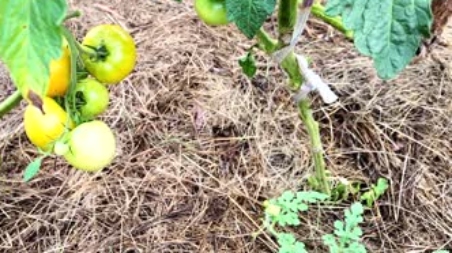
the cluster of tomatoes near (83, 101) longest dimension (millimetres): 155
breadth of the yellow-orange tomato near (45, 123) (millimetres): 53
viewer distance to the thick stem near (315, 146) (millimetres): 1157
